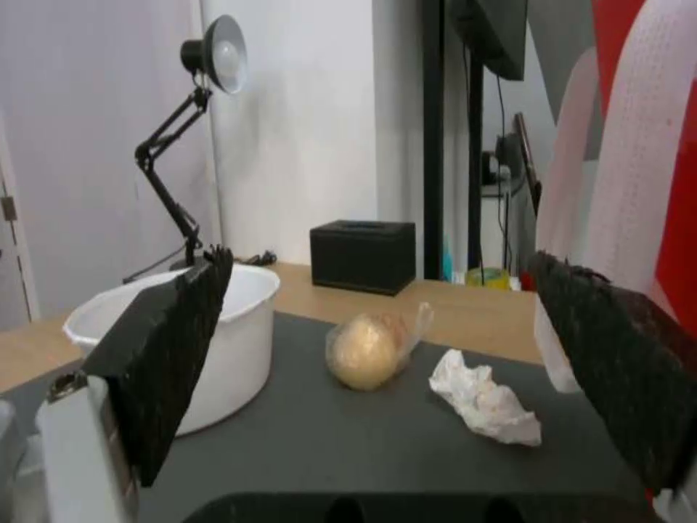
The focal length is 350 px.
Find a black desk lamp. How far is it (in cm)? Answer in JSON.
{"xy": [216, 57], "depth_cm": 75.9}
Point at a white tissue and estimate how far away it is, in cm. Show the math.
Position in the image: (490, 407)
Edge pixels: (441, 358), (524, 444)
Span in the image = sqrt((524 - 441)^2 + (444 - 358)^2) = 120 px
Actual span: about 11.8 cm
Depth = focal length * actual span / span in the image = 350 * 11.8 / 120 = 34.4 cm
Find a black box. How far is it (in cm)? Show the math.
Position in the image: (369, 256)
Edge pixels: (310, 255), (414, 259)
Span in the image = sqrt((414 - 310)^2 + (259 - 255)^2) = 104 px
Actual span: about 22.4 cm
Depth = focal length * actual span / span in the image = 350 * 22.4 / 104 = 75.4 cm
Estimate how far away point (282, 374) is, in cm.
46.6
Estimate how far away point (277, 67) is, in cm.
91.1
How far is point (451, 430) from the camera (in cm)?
35.2
